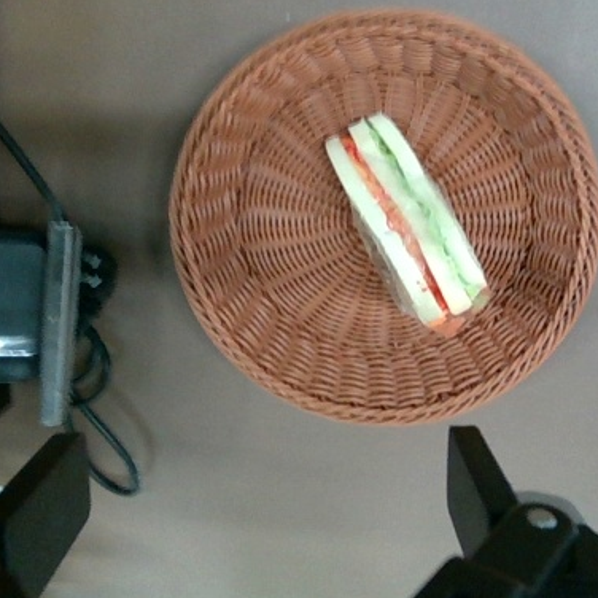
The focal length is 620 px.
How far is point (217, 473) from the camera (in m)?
0.537
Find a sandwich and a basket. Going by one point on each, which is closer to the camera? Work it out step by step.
Sandwich: pixel (409, 220), depth: about 37.5 cm
Basket: pixel (244, 299), depth: about 46.6 cm
Comparison: 37.5 < 46.6
Closer: sandwich
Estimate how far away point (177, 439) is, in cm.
52.9
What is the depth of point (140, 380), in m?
0.514
